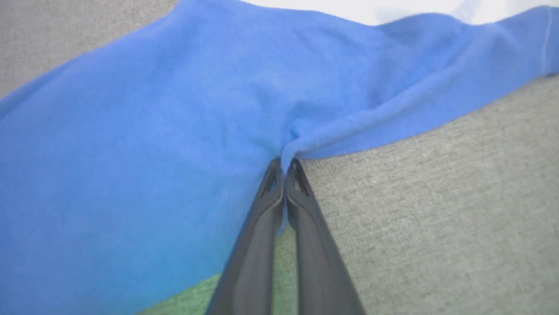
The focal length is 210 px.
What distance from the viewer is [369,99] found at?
102 mm

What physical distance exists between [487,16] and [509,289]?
127mm

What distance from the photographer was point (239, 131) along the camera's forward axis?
0.334 feet

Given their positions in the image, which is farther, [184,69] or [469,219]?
[184,69]

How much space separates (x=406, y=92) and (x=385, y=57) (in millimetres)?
22

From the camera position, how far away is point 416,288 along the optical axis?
7.9cm

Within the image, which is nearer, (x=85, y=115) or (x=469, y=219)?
(x=469, y=219)

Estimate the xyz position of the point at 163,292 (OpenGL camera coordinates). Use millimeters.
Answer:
(-49, -61, -88)

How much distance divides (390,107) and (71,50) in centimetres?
16.8

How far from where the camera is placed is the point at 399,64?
10.5 centimetres

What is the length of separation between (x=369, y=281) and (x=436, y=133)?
0.067 metres

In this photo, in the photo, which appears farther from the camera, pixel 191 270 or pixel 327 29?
pixel 327 29

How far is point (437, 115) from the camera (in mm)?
99

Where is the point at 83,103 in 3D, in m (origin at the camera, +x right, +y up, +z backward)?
(-0.097, 0.023, -0.102)

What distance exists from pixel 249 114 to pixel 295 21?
5.8cm

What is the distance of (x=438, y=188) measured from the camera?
0.276 feet

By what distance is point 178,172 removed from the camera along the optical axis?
9.9 centimetres

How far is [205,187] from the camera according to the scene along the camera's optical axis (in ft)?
0.318

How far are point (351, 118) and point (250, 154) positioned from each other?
49 mm

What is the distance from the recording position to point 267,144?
0.100 metres

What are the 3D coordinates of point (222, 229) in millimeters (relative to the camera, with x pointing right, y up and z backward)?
(-24, -35, -92)
